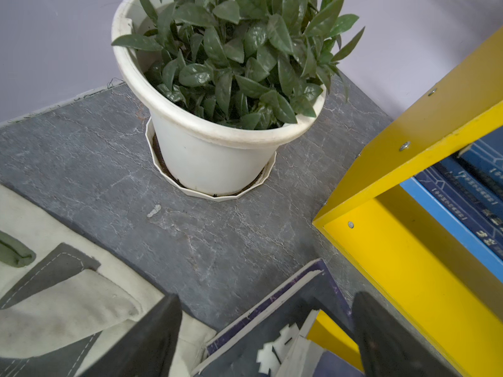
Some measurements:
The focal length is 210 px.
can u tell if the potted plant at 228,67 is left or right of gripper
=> Left
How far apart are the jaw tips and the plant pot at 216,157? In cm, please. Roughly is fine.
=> 12 centimetres
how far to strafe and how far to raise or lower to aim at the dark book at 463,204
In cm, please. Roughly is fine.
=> Right: 16 centimetres, then up: 0 centimetres
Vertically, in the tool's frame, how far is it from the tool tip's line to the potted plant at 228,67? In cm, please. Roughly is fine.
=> Up: 9 centimetres
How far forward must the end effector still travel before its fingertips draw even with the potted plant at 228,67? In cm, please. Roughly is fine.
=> 10 centimetres
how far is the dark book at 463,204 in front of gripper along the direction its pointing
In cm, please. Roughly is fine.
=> 8 centimetres
